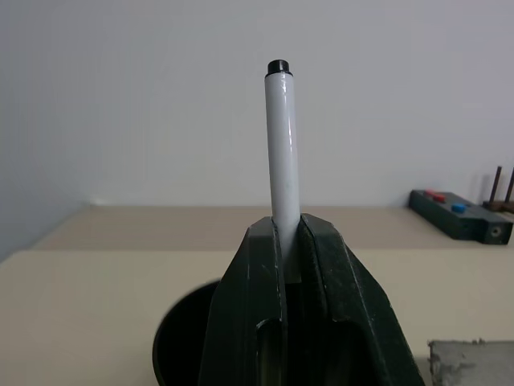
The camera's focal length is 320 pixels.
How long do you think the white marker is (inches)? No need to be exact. 2 in
